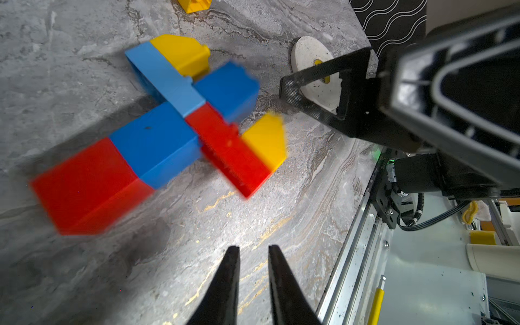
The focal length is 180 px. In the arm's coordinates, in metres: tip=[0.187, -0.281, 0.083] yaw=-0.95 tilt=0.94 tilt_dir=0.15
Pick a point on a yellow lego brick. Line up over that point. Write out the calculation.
Yellow lego brick: at (264, 137)
Where the gripper would land: (209, 242)
Offset right in the picture ~ 0.009 m
Offset up in the picture ~ 0.067 m
Picture right, in the arm's axes = (cos(yaw), sin(yaw)) = (cos(-0.95), sin(-0.95)) = (0.582, -0.813)
Picture up, in the arm's axes = (-sin(yaw), cos(yaw)) = (0.813, 0.582)
Move = offset right * picture right + offset up * picture up = 0.009 * (0.582, -0.813) + 0.067 * (0.813, 0.582) = (0.060, 0.032) m
Goal = tip + move = (0.187, -0.281) + (0.060, 0.032) = (0.247, -0.249) m
Distance to move = sqrt(0.060**2 + 0.032**2) = 0.068 m
Lined up to begin with (within 0.02 m)? 0.068 >= 0.02, so no
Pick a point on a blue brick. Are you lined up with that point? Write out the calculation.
Blue brick: at (156, 142)
Where the gripper would land: (209, 242)
Offset right in the picture ~ -0.054 m
Offset up in the picture ~ 0.059 m
Picture right, in the arm's axes = (cos(yaw), sin(yaw)) = (cos(-0.95), sin(-0.95)) = (0.582, -0.813)
Picture up, in the arm's axes = (-sin(yaw), cos(yaw)) = (0.813, 0.582)
Move = offset right * picture right + offset up * picture up = -0.054 * (0.582, -0.813) + 0.059 * (0.813, 0.582) = (0.017, 0.078) m
Goal = tip + move = (0.187, -0.281) + (0.017, 0.078) = (0.204, -0.203) m
Distance to move = sqrt(0.017**2 + 0.078**2) = 0.080 m
Lined up (within 0.02 m)? 0.080 >= 0.02, so no
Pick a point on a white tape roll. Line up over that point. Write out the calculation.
White tape roll: at (309, 51)
Where the gripper would land: (209, 242)
Offset right in the picture ~ 0.138 m
Offset up in the picture ~ 0.259 m
Picture right, in the arm's axes = (cos(yaw), sin(yaw)) = (cos(-0.95), sin(-0.95)) = (0.582, -0.813)
Picture up, in the arm's axes = (-sin(yaw), cos(yaw)) = (0.813, 0.582)
Move = offset right * picture right + offset up * picture up = 0.138 * (0.582, -0.813) + 0.259 * (0.813, 0.582) = (0.291, 0.039) m
Goal = tip + move = (0.187, -0.281) + (0.291, 0.039) = (0.478, -0.242) m
Distance to move = sqrt(0.291**2 + 0.039**2) = 0.294 m
Lined up to begin with (within 0.02 m)? 0.294 >= 0.02, so no
